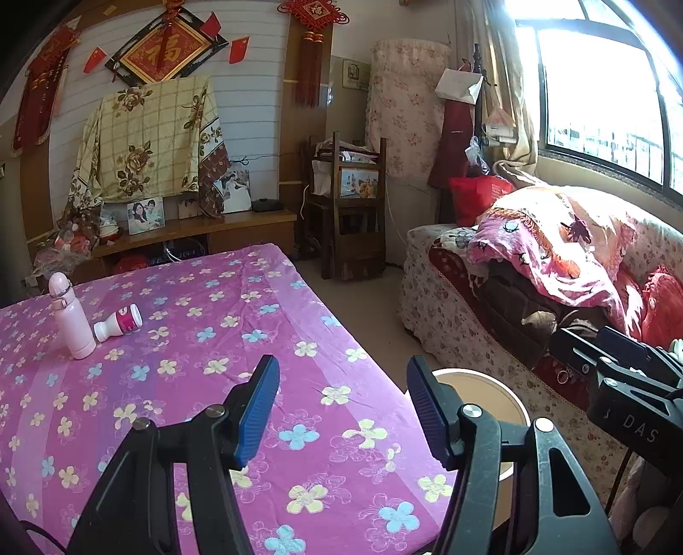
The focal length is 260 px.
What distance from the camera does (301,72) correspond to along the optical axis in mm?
1337

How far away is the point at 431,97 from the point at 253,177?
1327 mm

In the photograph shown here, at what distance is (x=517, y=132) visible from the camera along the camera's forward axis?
1055 millimetres

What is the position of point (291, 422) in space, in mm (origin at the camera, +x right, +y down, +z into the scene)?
(-60, 158, 291)

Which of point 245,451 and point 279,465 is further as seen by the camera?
point 279,465

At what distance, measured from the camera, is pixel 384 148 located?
4.720ft

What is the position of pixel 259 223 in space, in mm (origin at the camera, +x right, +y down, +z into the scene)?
(-479, -417, 1465)

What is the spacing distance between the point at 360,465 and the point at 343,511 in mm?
59

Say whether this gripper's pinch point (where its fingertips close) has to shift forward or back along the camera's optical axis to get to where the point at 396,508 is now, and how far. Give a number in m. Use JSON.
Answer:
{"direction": "forward", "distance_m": 0.063}

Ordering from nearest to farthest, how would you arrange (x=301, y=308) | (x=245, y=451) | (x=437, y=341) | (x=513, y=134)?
(x=245, y=451) < (x=301, y=308) < (x=437, y=341) < (x=513, y=134)

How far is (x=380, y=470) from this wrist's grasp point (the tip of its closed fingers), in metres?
0.195

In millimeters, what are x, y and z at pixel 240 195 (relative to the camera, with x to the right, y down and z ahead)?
(-667, -653, 1581)

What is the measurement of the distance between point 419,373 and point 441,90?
5.470 ft

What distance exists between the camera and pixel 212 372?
1.145 ft

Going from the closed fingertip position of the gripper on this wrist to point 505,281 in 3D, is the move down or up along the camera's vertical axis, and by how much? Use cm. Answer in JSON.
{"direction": "up", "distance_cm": 6.8}

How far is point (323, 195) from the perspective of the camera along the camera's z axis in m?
1.538

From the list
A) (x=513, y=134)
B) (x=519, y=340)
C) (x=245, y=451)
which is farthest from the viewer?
(x=513, y=134)

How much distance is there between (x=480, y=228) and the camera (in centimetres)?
72.0

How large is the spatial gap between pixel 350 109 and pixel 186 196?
53.29 inches

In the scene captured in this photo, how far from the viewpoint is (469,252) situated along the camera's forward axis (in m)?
0.707

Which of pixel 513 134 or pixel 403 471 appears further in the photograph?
pixel 513 134

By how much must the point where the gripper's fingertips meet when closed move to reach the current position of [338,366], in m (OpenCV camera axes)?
(-0.003, 0.076, 0.254)

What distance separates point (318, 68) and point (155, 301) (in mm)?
1852

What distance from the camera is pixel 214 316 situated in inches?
18.80

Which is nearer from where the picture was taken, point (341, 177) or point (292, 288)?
point (292, 288)

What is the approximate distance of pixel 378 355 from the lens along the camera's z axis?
41.77 inches

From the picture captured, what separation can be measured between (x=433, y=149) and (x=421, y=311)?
3.788 ft
